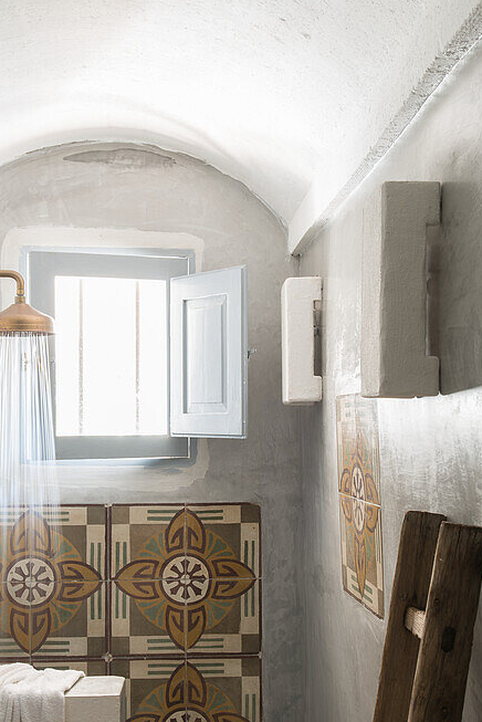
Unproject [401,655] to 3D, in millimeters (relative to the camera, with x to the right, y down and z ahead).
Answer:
(301, 550, 1520)

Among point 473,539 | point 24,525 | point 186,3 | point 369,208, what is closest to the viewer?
point 473,539

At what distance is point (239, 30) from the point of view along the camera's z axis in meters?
2.12

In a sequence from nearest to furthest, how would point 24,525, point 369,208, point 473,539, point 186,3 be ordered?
point 473,539 → point 369,208 → point 186,3 → point 24,525

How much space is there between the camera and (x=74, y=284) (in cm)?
324

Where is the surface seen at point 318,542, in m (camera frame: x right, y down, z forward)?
(0.27, 0.63, 2.85)

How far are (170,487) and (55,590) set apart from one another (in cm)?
58

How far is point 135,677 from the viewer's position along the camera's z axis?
3043 mm

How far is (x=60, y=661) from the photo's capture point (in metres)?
3.02

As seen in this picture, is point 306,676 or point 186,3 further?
point 306,676

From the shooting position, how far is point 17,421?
3071 mm

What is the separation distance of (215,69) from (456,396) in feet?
4.38

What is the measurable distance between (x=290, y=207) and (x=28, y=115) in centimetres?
98

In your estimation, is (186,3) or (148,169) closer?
(186,3)

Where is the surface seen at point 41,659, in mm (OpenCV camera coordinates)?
(-752, 1125, 3021)

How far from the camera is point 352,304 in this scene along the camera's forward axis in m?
2.33

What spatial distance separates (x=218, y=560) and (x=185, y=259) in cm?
118

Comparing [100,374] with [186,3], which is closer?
[186,3]

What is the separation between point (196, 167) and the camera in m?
3.32

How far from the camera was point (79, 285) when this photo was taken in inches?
128

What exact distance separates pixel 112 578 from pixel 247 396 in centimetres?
88

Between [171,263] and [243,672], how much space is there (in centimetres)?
162

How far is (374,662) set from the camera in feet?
6.86
